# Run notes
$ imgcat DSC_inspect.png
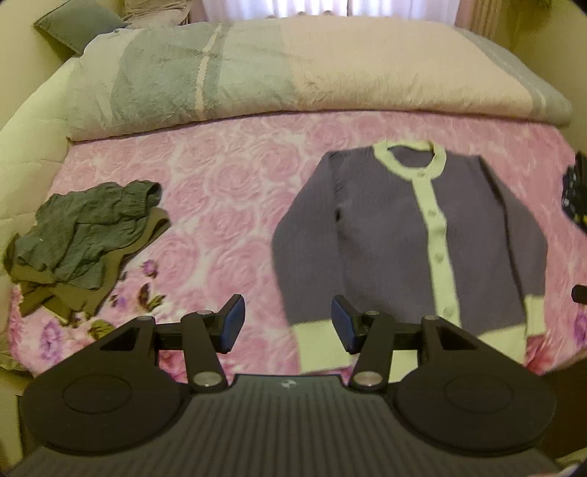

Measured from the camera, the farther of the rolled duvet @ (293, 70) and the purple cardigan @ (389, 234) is the rolled duvet.
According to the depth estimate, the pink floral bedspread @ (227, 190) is 22.8 inches from the camera.
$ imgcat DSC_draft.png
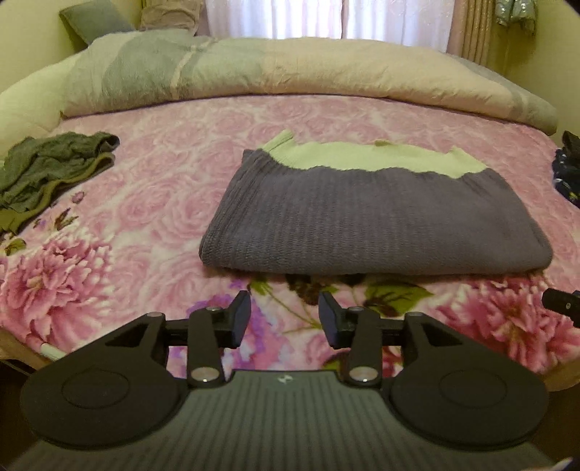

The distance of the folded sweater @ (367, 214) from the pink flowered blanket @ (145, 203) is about 12.5 inches.
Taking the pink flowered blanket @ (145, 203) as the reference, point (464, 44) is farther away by 36.9 inches.
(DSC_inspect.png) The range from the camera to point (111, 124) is 26.8 inches.
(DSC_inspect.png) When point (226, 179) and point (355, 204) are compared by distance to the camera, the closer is point (355, 204).
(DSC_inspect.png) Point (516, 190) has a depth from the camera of 20.8 inches.
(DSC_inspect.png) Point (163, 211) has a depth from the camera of 21.4 inches.
